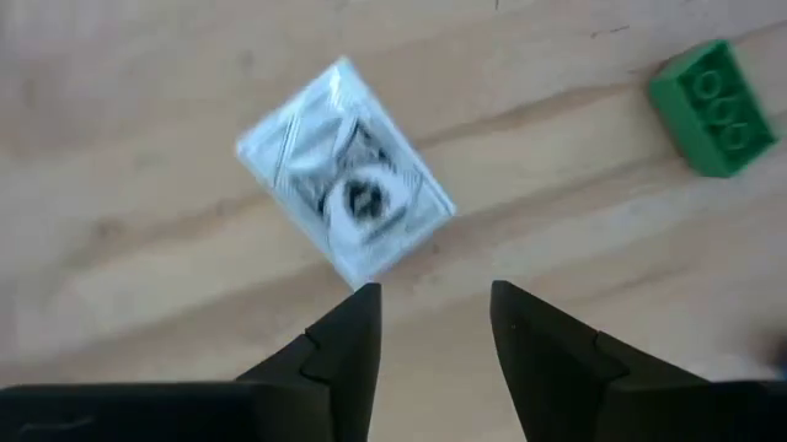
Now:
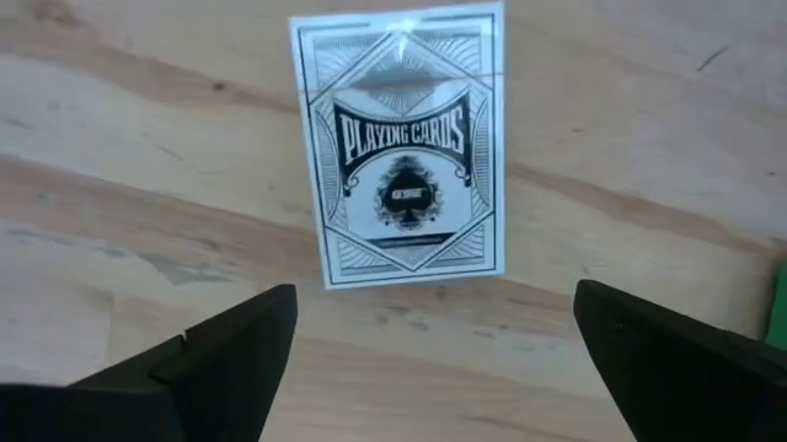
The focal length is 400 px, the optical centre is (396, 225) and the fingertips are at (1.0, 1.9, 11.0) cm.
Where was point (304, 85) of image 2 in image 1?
[263, 179]
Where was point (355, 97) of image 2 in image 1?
[298, 162]
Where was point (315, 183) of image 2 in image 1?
[307, 232]
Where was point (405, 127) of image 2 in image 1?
[336, 162]
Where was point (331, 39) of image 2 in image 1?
[263, 144]
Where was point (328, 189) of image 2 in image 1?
[317, 230]
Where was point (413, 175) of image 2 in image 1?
[357, 188]
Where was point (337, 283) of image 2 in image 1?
[360, 281]
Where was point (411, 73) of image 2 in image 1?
[318, 129]
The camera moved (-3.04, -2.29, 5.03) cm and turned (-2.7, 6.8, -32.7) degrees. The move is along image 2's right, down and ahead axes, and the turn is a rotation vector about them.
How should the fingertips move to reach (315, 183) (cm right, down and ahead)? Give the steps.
Same point in image 1: (307, 232)
Lens distortion: small
Without the rotation = (307, 232) rotated by (2.7, -6.8, 32.7) degrees = (274, 150)
Shift in x = 274 - 315 = -41 px
Pixels from centre = 274 - 396 = -122 px
Depth = (focal length * move right - pixels from centre * move ahead) / shift = (400 * (-3.04) - (-122) * 5.03) / (-41) = (-1216 - (-613.66)) / (-41) = -602.34 / (-41) = 14.7 cm
Right of the camera = (x - centre x) * depth / focal length = (315 - 396) * 14.7 / 400 = -3.0 cm
Down from the camera = (y - centre y) * depth / focal length = (183 - 225) * 14.7 / 400 = -1.5 cm
From the fingertips = (right, down, depth) - fingertips = (-3.0, -1.5, 14.7) - (1.0, 1.9, 11.0) = (-4.0, -3.4, 3.7) cm
Between the fingers? no
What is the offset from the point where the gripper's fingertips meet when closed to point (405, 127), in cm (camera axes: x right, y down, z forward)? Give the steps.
Same point in image 1: (336, 162)
Lens distortion: small
Without the rotation = (336, 162) rotated by (2.7, -6.8, 32.7) degrees = (339, 106)
Shift in x = 339 - 405 = -66 px
Pixels from centre = 339 - 396 = -57 px
Depth = (focal length * move right - pixels from centre * move ahead) / shift = (400 * (-3.04) - (-57) * 5.03) / (-66) = (-1216 - (-286.71)) / (-66) = -929.29 / (-66) = 14.1 cm
Right of the camera = (x - centre x) * depth / focal length = (405 - 396) * 14.1 / 400 = 0.3 cm
Down from the camera = (y - centre y) * depth / focal length = (127 - 225) * 14.1 / 400 = -3.5 cm
From the fingertips = (right, down, depth) - fingertips = (0.3, -3.5, 14.1) - (1.0, 1.9, 11.0) = (-0.7, -5.4, 3.1) cm
Between the fingers? no
